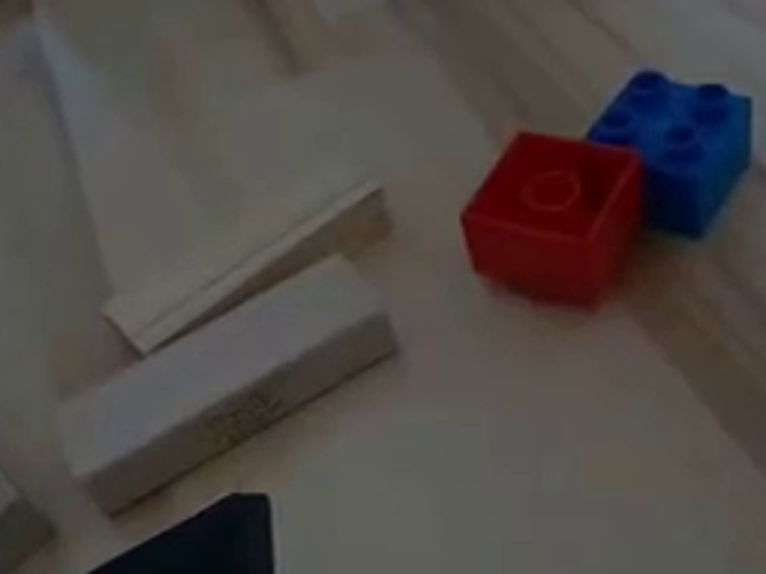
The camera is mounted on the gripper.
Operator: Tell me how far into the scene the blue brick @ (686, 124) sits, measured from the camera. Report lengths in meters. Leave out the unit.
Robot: 0.226
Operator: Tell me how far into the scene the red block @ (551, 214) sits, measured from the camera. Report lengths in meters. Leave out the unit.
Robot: 0.219
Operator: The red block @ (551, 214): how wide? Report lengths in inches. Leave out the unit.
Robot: 1.5
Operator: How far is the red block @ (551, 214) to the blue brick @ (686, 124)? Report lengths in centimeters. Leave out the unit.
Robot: 4.0
